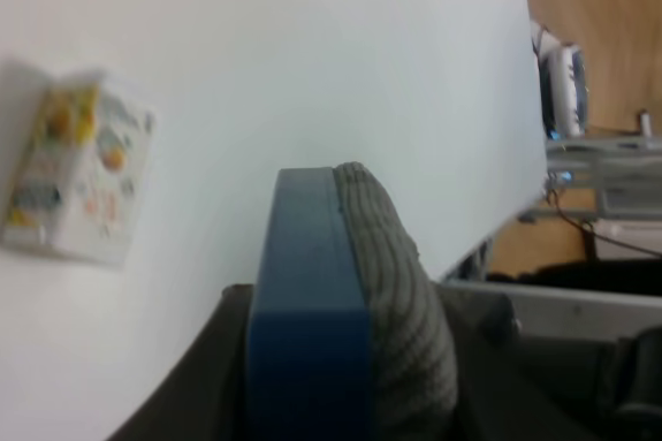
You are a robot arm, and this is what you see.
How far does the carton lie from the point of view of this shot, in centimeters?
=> Maybe 29.6 cm.
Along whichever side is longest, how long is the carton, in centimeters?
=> That's around 8.2 cm.
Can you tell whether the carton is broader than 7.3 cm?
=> no
